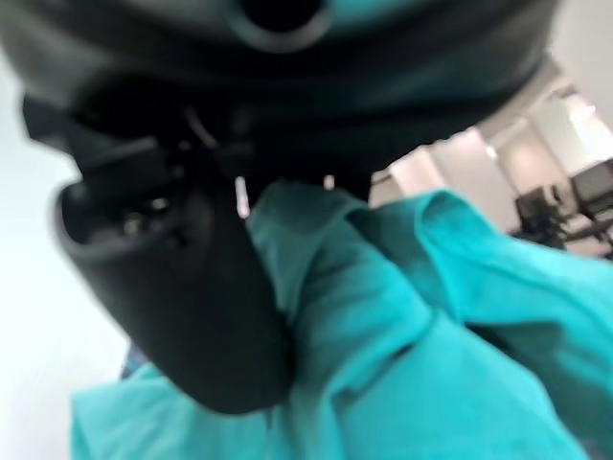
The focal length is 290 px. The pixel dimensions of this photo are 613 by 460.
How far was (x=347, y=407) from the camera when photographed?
0.204ft

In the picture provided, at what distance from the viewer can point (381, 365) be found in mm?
64

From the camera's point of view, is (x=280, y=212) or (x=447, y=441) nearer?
(x=447, y=441)

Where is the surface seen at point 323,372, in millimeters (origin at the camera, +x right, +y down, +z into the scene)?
(4, 30, 65)

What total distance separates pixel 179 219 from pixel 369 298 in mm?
44

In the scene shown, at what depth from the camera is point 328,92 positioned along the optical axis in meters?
0.050

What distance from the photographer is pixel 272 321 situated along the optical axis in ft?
0.225

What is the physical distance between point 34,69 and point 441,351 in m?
0.093

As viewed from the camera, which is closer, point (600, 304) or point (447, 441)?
point (447, 441)

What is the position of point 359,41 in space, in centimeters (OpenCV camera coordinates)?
(0.8, -3.0, 4.4)

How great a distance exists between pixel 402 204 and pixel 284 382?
0.194 ft

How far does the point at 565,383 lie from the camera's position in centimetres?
7.7

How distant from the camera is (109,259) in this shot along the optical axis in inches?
2.00

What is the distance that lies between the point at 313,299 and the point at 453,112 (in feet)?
0.165

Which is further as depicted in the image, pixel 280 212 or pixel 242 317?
pixel 280 212

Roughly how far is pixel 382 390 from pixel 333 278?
0.027 metres

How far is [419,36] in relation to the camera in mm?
42

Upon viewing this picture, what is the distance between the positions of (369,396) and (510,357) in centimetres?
4.5

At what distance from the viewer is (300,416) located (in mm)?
66

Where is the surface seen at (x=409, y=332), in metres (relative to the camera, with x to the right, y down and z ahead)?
(0.023, 0.021, 0.065)

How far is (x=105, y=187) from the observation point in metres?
0.053
